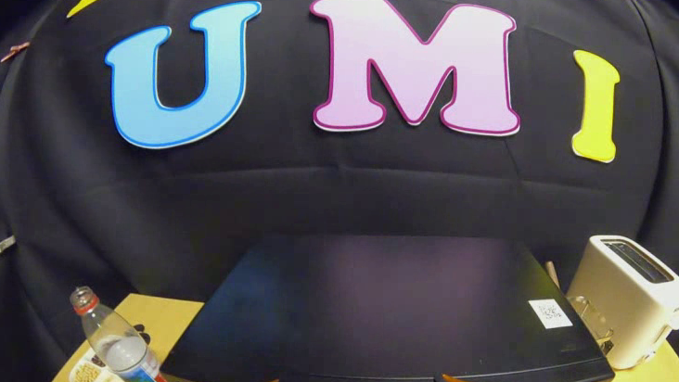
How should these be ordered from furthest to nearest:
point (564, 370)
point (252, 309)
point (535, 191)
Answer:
point (535, 191)
point (252, 309)
point (564, 370)

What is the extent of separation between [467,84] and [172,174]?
56.4 cm

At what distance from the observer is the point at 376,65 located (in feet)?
1.49

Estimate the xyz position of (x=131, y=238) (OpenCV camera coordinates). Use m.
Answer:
(-0.490, 0.095, 0.567)

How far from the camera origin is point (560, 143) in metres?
0.46

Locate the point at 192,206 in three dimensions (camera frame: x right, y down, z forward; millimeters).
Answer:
(-288, 21, 538)

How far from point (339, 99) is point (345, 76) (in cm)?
4.8

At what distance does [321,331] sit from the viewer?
7.48 inches

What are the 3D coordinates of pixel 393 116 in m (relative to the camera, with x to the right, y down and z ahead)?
(0.086, -0.145, 0.479)

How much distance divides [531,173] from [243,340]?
0.56 meters

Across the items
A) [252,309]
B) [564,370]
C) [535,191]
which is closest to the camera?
[564,370]

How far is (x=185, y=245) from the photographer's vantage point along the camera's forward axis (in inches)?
22.18

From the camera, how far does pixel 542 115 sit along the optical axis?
0.45 m

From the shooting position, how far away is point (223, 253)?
0.56 metres

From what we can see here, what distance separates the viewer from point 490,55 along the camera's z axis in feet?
1.42

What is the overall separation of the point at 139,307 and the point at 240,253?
29.4 centimetres

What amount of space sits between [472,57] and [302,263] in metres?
0.47

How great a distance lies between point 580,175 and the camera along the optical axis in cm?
47.3

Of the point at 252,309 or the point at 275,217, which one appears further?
the point at 275,217

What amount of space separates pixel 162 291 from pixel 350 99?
2.120 feet

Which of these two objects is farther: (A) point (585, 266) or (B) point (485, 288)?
(A) point (585, 266)

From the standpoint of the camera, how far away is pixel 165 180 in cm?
52.4

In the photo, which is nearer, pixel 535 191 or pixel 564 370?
pixel 564 370
